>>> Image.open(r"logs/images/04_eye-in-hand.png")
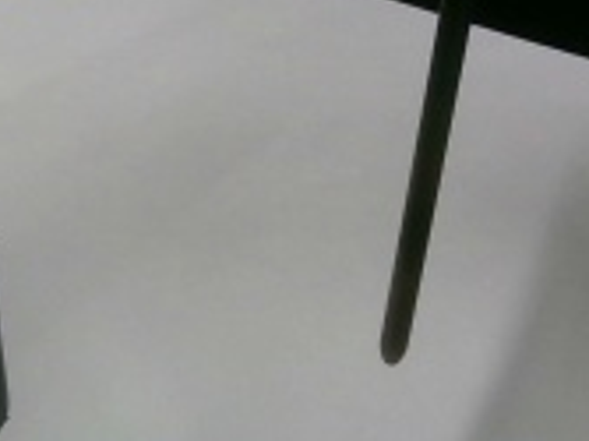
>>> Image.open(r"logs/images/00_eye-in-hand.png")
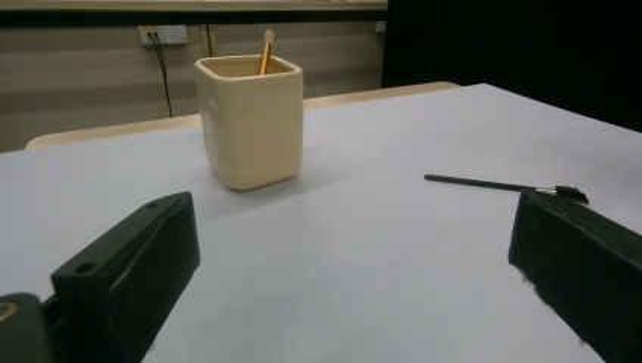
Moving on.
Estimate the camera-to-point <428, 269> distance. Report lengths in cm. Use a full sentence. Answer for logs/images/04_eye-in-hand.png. Point <428, 269> lies at roughly 31.8 centimetres from the camera.
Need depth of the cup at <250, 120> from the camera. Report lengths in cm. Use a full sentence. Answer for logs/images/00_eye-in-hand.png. Measured from the camera, the cup at <250, 120> is 27.8 centimetres away.
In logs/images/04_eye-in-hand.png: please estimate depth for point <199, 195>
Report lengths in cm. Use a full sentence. The camera is separated from point <199, 195> by 33.8 centimetres.
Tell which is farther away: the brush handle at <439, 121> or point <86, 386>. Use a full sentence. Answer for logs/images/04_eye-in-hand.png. Of the brush handle at <439, 121> and point <86, 386>, the more distant from the viewpoint is point <86, 386>.
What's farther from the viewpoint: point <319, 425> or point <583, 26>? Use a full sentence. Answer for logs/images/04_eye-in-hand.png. For point <319, 425> versus point <583, 26>, the deeper object is point <583, 26>.
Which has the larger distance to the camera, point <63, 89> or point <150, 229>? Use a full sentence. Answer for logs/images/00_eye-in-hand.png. For point <63, 89> versus point <150, 229>, the deeper object is point <63, 89>.
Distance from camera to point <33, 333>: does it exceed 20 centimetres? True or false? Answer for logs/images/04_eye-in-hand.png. true
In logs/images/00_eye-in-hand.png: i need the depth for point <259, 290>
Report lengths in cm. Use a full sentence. Point <259, 290> has a depth from the camera of 22.2 centimetres.
